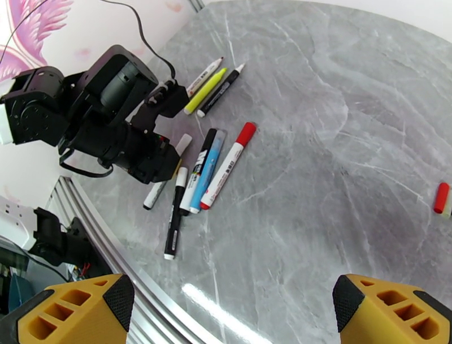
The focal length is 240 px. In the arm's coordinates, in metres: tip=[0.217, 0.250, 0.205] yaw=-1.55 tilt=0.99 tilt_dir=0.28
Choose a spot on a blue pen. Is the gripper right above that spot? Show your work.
Blue pen: at (212, 158)
Where the gripper would land: (295, 284)
Error right in the image ≈ -0.105 m
Error up in the image ≈ 0.187 m
Image right, in the arm's axes = (cos(yaw), sin(yaw)) = (cos(-1.55), sin(-1.55)) = (0.021, -1.000)
Image up, in the arm's axes = (-sin(yaw), cos(yaw)) = (1.000, 0.021)
Move = error right × image right + error up × image up = -0.105 × (0.021, -1.000) + 0.187 × (1.000, 0.021) = (0.185, 0.109) m
New position = tip + move = (0.217, 0.250) + (0.185, 0.109) = (0.402, 0.359) m
Length of the move = √(0.185² + 0.109²) = 0.215 m
Lined up (within 0.02 m)? 0.215 ≥ 0.02, so no
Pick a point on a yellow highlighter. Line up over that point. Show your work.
Yellow highlighter: at (215, 79)
Where the gripper would land: (295, 284)
Error right in the image ≈ -0.105 m
Error up in the image ≈ 0.359 m
Image right, in the arm's axes = (cos(yaw), sin(yaw)) = (cos(-1.55), sin(-1.55)) = (0.021, -1.000)
Image up, in the arm's axes = (-sin(yaw), cos(yaw)) = (1.000, 0.021)
Move = error right × image right + error up × image up = -0.105 × (0.021, -1.000) + 0.359 × (1.000, 0.021) = (0.357, 0.113) m
New position = tip + move = (0.217, 0.250) + (0.357, 0.113) = (0.574, 0.363) m
Length of the move = √(0.357² + 0.113²) = 0.374 m
Already lined up (within 0.02 m)? 0.374 ≥ 0.02, so no
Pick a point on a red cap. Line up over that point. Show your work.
Red cap: at (248, 130)
Where the gripper would land: (295, 284)
Error right in the image ≈ -0.046 m
Error up in the image ≈ 0.220 m
Image right, in the arm's axes = (cos(yaw), sin(yaw)) = (cos(-1.55), sin(-1.55)) = (0.021, -1.000)
Image up, in the arm's axes = (-sin(yaw), cos(yaw)) = (1.000, 0.021)
Move = error right × image right + error up × image up = -0.046 × (0.021, -1.000) + 0.220 × (1.000, 0.021) = (0.219, 0.051) m
New position = tip + move = (0.217, 0.250) + (0.219, 0.051) = (0.436, 0.301) m
Length of the move = √(0.219² + 0.051²) = 0.225 m
Already lined up (within 0.02 m)? 0.225 ≥ 0.02, so no
